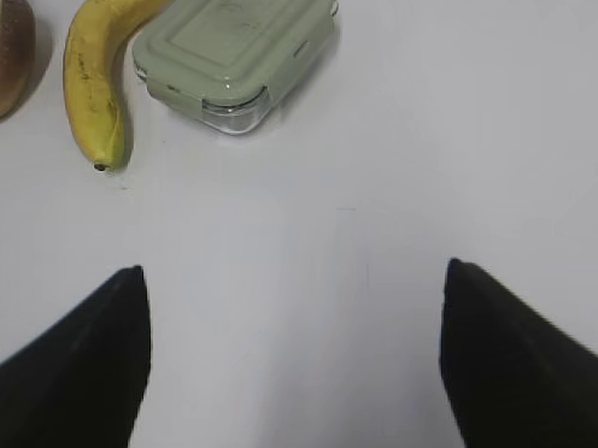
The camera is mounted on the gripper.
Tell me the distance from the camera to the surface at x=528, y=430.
Around 8.5 centimetres

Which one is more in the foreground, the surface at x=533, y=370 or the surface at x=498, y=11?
The surface at x=533, y=370

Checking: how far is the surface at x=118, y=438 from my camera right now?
Around 10.5 centimetres

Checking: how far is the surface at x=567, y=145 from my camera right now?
Around 41.0 centimetres

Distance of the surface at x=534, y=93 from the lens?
Around 43.4 centimetres

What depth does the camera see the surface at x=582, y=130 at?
Around 41.5 centimetres

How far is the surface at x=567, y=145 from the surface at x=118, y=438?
Around 38.5 centimetres

